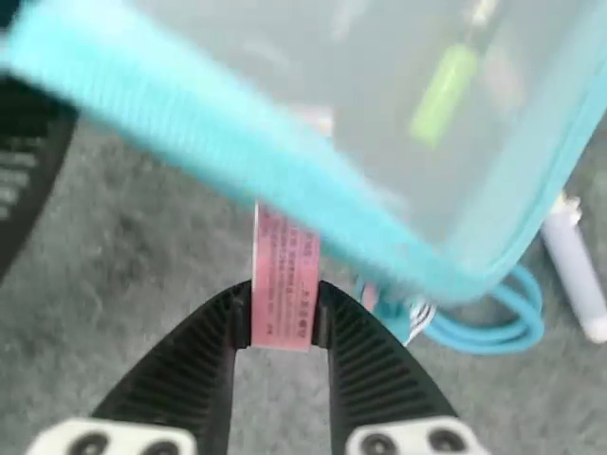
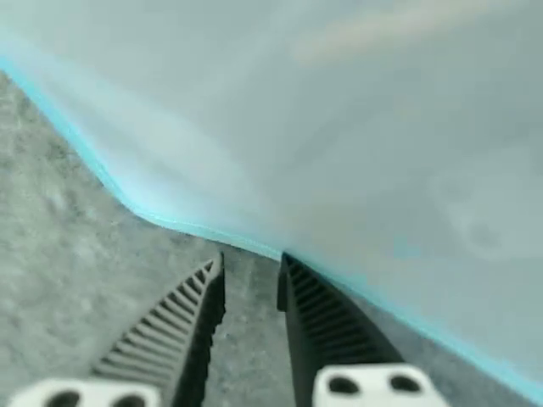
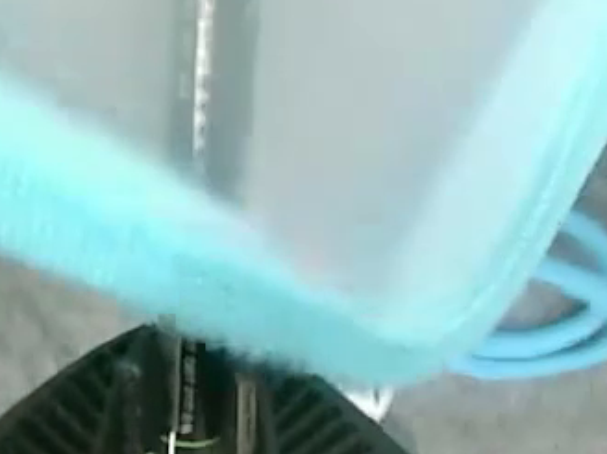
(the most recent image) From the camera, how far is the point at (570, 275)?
About 192 millimetres
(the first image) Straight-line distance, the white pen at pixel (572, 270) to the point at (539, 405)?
About 75 millimetres
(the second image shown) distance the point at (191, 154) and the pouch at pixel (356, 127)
About 67 millimetres
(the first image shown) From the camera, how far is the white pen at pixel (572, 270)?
About 185 millimetres
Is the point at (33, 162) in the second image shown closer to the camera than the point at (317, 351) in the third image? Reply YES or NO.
NO
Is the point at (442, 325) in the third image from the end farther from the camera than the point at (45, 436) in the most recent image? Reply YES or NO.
YES
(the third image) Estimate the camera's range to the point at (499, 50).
About 179 millimetres
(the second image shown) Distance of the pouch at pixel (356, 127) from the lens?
About 153 millimetres
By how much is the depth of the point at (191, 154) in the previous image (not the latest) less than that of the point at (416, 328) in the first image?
36 millimetres
